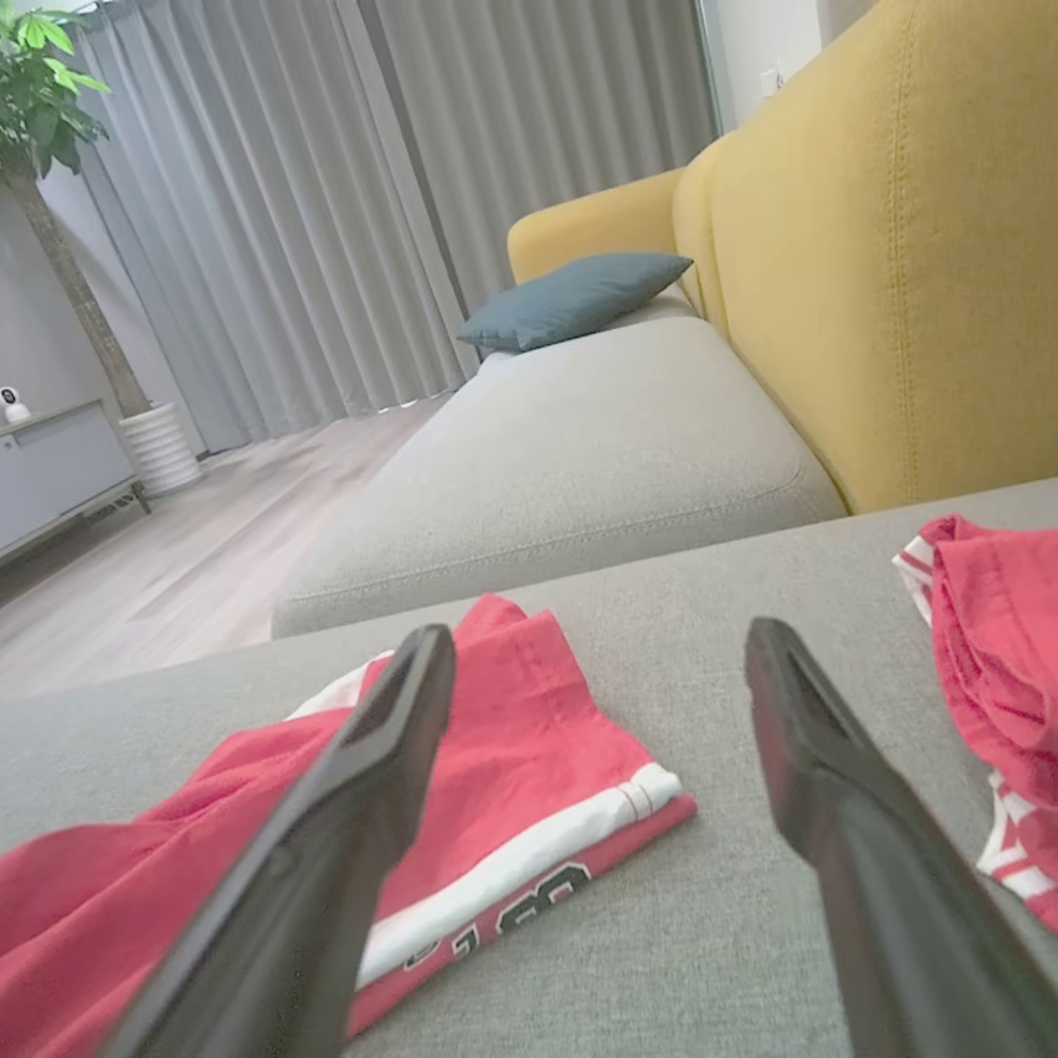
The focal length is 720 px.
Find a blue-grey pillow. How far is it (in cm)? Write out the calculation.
Pixel: (560, 306)
Edges: (472, 343), (679, 256)
Apparent span = √((679 - 472)² + (343 - 256)²) = 225 px
Physical span ≈ 55.5 cm
Depth = focal length · physical span / apparent span = 720 · 55.5 / 225 = 177.6 cm
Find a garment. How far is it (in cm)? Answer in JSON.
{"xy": [5, 972], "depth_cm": 19.4}
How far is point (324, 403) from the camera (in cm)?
391.1
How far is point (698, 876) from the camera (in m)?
0.221
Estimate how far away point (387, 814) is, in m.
0.080
